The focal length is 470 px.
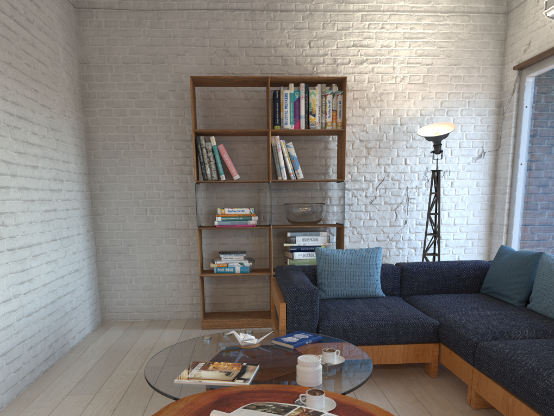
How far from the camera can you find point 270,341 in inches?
98.2

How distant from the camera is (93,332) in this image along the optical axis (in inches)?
165

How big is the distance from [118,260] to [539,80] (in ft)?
13.6

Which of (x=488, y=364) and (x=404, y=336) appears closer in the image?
(x=488, y=364)

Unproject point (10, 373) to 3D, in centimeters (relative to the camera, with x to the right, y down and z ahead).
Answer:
(-160, 98, 271)

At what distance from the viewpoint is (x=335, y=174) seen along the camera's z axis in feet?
15.5

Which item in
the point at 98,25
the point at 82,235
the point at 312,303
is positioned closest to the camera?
the point at 312,303

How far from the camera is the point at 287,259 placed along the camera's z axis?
179 inches

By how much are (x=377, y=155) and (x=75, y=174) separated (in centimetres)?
276

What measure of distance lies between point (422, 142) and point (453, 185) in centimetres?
53

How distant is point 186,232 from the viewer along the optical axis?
4626 millimetres

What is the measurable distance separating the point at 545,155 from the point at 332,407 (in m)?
3.56

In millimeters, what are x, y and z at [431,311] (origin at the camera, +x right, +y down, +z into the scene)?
(1073, 710, 3217)

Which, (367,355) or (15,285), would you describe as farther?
(15,285)

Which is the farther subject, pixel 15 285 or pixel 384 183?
pixel 384 183

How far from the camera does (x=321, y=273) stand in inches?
142

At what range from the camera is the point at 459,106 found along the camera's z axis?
478cm

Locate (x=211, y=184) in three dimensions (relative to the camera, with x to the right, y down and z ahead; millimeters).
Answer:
(-622, -213, 4634)

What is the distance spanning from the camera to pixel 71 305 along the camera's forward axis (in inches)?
149

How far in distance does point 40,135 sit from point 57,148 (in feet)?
0.98

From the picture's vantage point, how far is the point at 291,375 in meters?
1.98

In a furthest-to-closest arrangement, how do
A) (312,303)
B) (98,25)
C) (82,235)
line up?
(98,25), (82,235), (312,303)

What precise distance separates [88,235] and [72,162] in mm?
669
